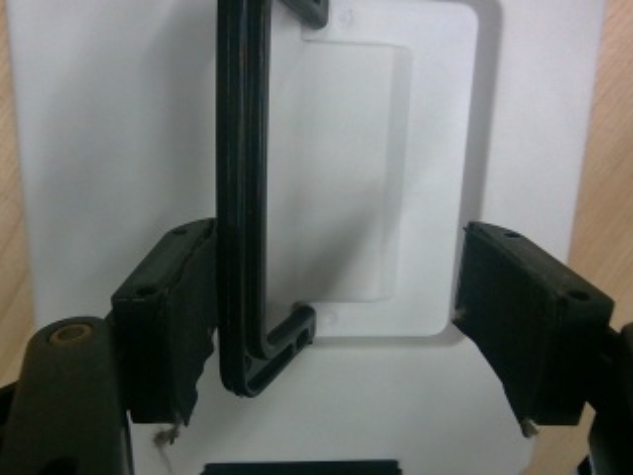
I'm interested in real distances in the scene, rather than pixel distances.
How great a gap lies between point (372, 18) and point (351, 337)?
0.101m

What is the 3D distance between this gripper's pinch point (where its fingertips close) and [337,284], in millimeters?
30

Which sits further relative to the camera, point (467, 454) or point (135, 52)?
point (467, 454)

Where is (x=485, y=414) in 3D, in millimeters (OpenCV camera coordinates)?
(60, 63, 154)

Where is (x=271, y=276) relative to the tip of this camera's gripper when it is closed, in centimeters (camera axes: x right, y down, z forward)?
(-2.0, 0.6, 2.6)

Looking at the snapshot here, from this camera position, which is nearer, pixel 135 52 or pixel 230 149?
pixel 230 149

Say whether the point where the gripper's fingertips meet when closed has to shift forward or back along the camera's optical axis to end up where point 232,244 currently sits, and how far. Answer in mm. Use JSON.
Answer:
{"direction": "back", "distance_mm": 32}

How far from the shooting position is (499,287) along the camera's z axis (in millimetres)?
88

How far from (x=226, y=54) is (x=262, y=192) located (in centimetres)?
3.1

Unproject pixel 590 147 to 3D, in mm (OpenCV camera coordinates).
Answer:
(105, -35, 168)

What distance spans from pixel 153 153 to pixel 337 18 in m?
0.069

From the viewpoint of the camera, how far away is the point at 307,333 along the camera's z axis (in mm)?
135

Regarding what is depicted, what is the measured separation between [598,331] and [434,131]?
0.081 meters

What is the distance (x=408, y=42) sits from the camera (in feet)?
0.430

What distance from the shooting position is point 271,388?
146 mm

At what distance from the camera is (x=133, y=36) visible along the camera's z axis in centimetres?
12.2

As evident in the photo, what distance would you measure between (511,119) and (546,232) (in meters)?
0.039

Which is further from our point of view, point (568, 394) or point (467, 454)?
point (467, 454)

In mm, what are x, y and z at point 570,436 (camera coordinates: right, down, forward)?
(112, 88, 193)

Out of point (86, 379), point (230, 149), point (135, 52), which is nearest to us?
point (86, 379)

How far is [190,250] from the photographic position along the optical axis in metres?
0.081

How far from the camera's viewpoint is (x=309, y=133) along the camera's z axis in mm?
133

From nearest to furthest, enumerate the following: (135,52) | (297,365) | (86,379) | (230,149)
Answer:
(86,379), (230,149), (135,52), (297,365)

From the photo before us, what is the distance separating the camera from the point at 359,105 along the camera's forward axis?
13.3 cm

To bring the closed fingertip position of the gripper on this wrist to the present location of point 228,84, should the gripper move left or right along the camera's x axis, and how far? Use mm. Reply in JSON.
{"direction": "left", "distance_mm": 25}

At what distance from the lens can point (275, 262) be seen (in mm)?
138
